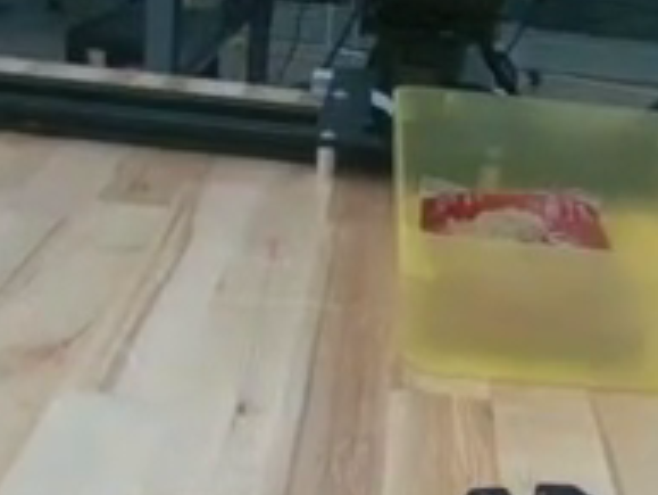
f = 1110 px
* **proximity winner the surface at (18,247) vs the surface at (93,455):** The surface at (93,455).
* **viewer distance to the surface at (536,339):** 47.6 centimetres.
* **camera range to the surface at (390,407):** 45.8 centimetres.
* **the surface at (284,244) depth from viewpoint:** 61.6 centimetres.
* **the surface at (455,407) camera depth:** 46.1 centimetres.
